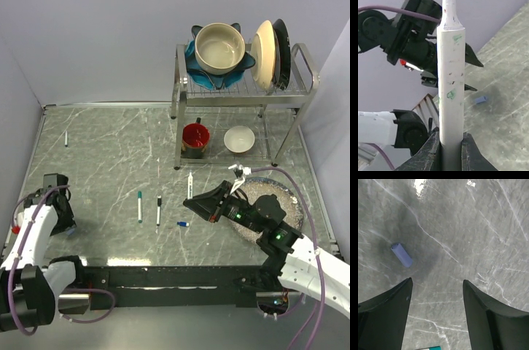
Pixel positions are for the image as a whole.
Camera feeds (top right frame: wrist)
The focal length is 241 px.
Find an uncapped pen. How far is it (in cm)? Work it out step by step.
Pixel: (449, 74)
Opposite edges: (438, 82), (464, 82)
Size in pixels = 464 - 438 = 26 px
Physical size ≈ 1.3 cm
Distance = focal length * physical size / size in pixels = 241 * 1.3 / 26 = 12.1 cm
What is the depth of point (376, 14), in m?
0.391
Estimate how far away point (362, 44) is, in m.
0.395
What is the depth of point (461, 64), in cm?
11.1
